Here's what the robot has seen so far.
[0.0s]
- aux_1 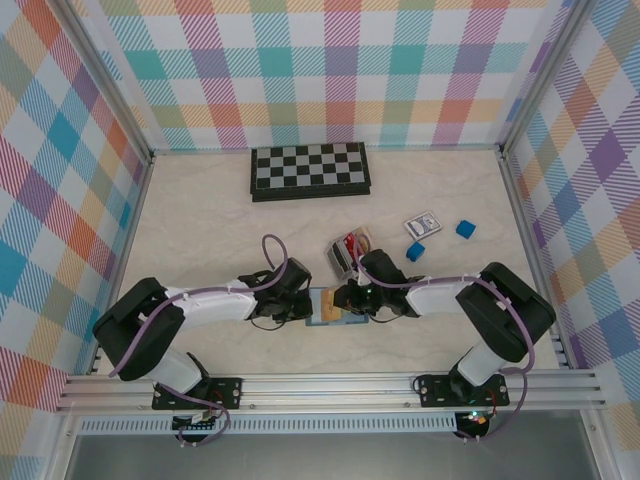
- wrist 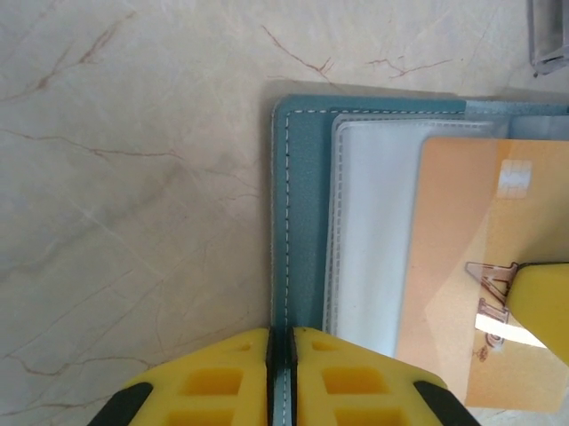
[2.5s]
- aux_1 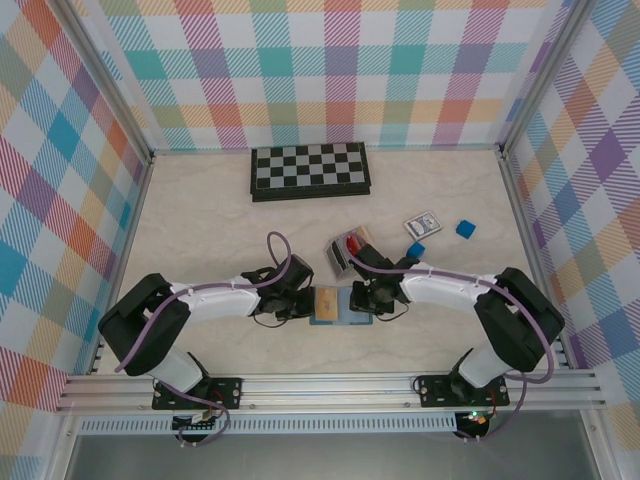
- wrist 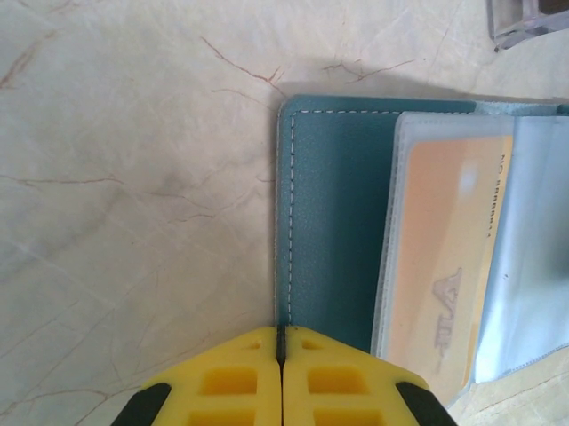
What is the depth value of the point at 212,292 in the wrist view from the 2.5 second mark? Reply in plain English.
The point at 212,292 in the wrist view from the 2.5 second mark has a depth from the camera of 8.4 cm.
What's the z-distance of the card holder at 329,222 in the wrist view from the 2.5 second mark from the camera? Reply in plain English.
The scene depth at the card holder at 329,222 in the wrist view from the 2.5 second mark is 8.9 cm.
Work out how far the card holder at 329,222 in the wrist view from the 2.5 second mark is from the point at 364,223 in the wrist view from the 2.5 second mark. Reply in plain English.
The Euclidean distance from the card holder at 329,222 in the wrist view from the 2.5 second mark to the point at 364,223 in the wrist view from the 2.5 second mark measures 1.1 cm.
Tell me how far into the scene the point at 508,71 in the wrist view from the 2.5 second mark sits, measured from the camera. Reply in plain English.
The point at 508,71 in the wrist view from the 2.5 second mark lies at roughly 10.5 cm from the camera.
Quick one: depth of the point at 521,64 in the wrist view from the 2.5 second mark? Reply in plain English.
As far as I can tell, the point at 521,64 in the wrist view from the 2.5 second mark is 10.7 cm from the camera.
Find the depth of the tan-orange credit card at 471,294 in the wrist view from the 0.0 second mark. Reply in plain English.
The distance between the lens and the tan-orange credit card at 471,294 in the wrist view from the 0.0 second mark is 10.4 cm.
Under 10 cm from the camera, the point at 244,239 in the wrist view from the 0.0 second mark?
yes
